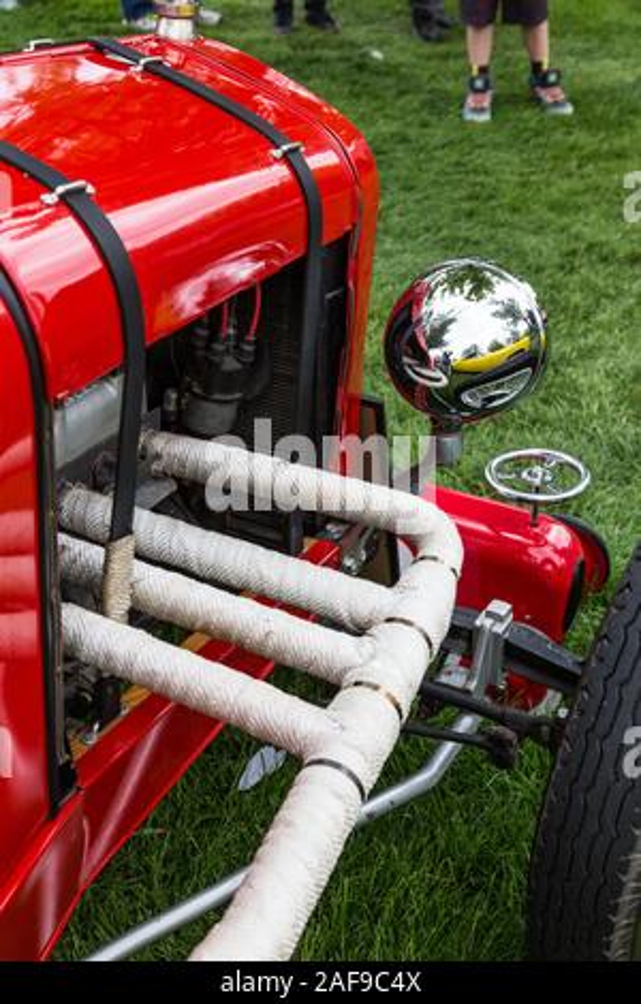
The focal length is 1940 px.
est. distance the metal bracket seen at column 490, row 646 to the white cloth wrapped exhaust pipe seen at column 362, row 695:
0.47 meters
viewer distance to the black leather hood strap seen at column 306, row 189:
2.91 meters
the metal bracket seen at column 490, row 646 distance to camera:
2.87 meters
closer to camera (the point at column 176, row 381 vs the white cloth wrapped exhaust pipe seen at column 362, row 695):
the white cloth wrapped exhaust pipe seen at column 362, row 695
the point at column 501, row 656 depth (from camera):
2.89 meters
